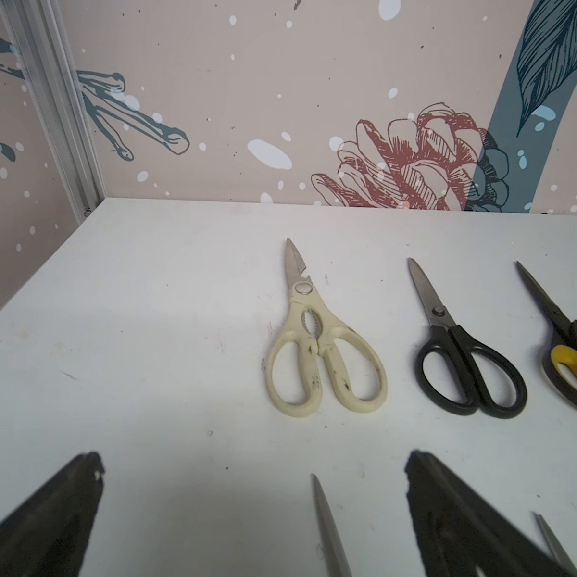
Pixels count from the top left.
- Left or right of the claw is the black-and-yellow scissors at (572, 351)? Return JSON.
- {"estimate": "right"}
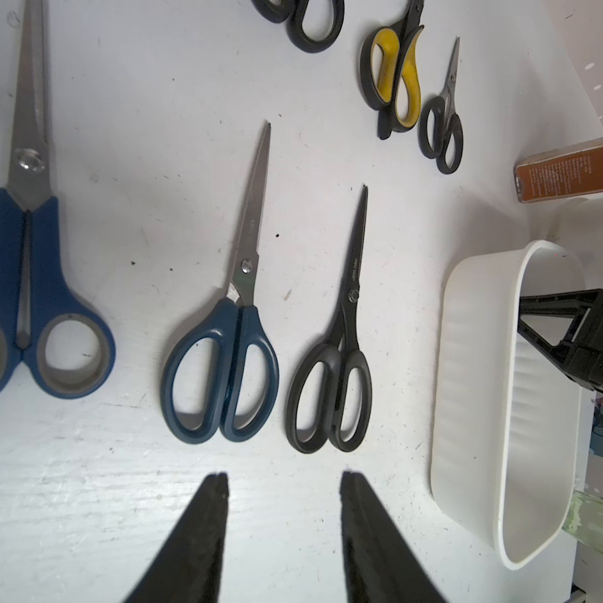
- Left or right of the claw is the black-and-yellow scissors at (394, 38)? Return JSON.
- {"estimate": "right"}
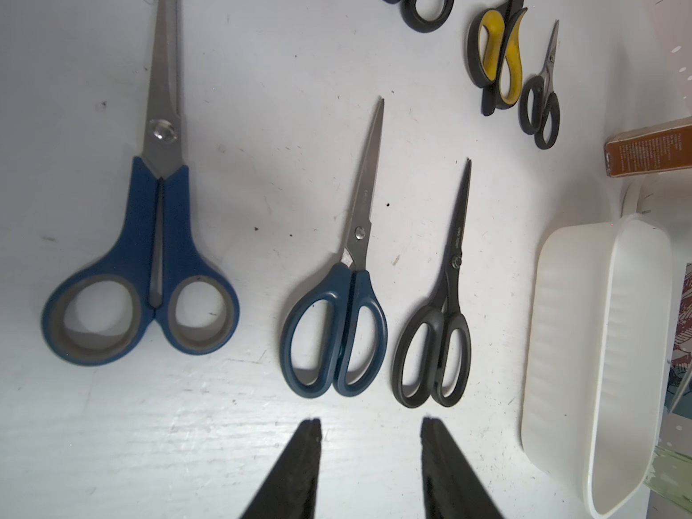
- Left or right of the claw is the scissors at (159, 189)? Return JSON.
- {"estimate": "left"}
